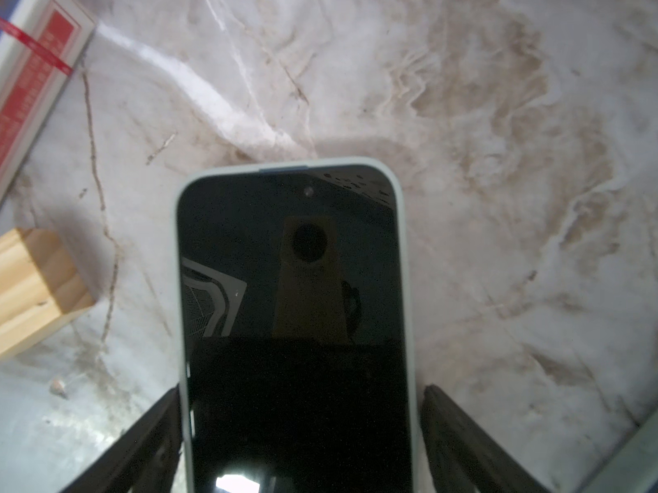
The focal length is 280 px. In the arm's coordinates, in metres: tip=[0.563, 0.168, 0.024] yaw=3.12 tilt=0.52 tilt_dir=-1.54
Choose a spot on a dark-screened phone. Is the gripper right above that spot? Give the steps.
Dark-screened phone: pixel (292, 299)
Spot straight below the gripper: (301, 401)
Gap right in the image ≈ -0.003 m
Gap up in the image ≈ 0.033 m
Image right, in the arm's axes = (cos(yaw), sin(yaw)) = (cos(3.12), sin(3.12)) = (-1.000, 0.022)
Image up, in the arm's axes = (-sin(yaw), cos(yaw)) = (-0.022, -1.000)
Move = gap right × image right + gap up × image up = -0.003 × (-1.000, 0.022) + 0.033 × (-0.022, -1.000) = (0.002, -0.033) m
Target = tip + move = (0.563, 0.168) + (0.002, -0.033) = (0.565, 0.135) m
Distance to move = √(0.002² + (-0.033)²) = 0.033 m
Lined up (within 0.02 m)? 0.033 ≥ 0.02, so no
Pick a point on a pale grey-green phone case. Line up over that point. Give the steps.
Pale grey-green phone case: pixel (405, 265)
Spot straight below the gripper: (301, 401)
Gap right in the image ≈ 0.034 m
Gap up in the image ≈ 0.044 m
Image right, in the arm's axes = (cos(yaw), sin(yaw)) = (cos(3.12), sin(3.12)) = (-1.000, 0.022)
Image up, in the arm's axes = (-sin(yaw), cos(yaw)) = (-0.022, -1.000)
Move = gap right × image right + gap up × image up = 0.034 × (-1.000, 0.022) + 0.044 × (-0.022, -1.000) = (-0.035, -0.043) m
Target = tip + move = (0.563, 0.168) + (-0.035, -0.043) = (0.528, 0.125) m
Distance to move = √((-0.035)² + (-0.043)²) = 0.055 m
Lined up before the move (within 0.02 m)? 0.055 ≥ 0.02, so no
